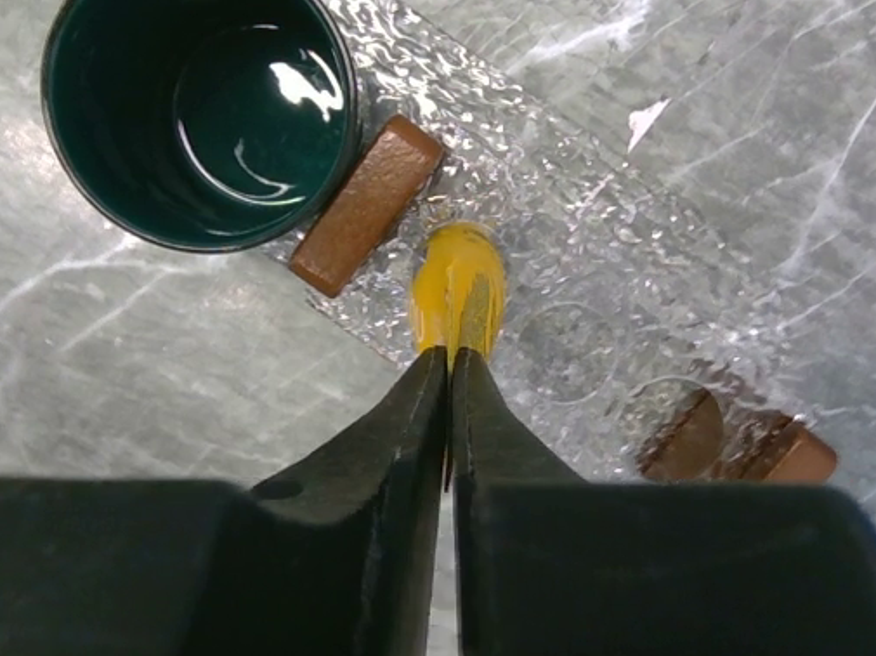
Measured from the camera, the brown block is 0.21 meters away.
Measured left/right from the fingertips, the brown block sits 0.03 meters to the left.
